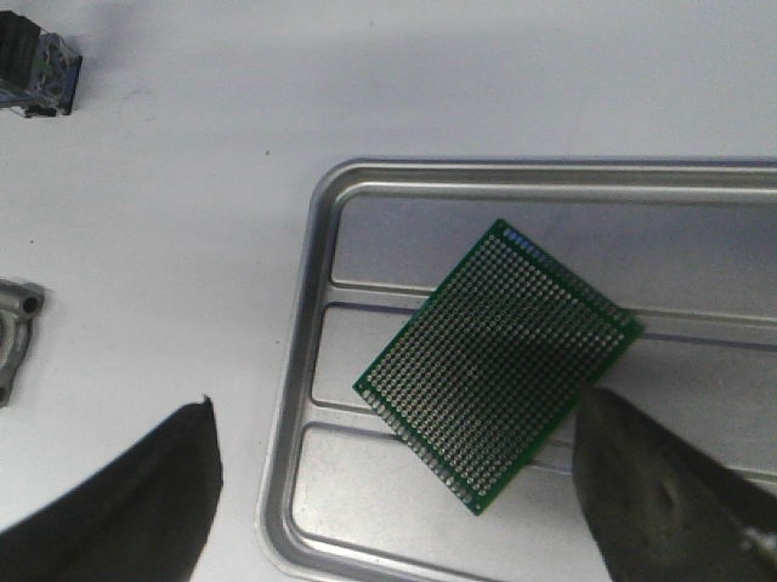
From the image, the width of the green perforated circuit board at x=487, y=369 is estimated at 81 mm.
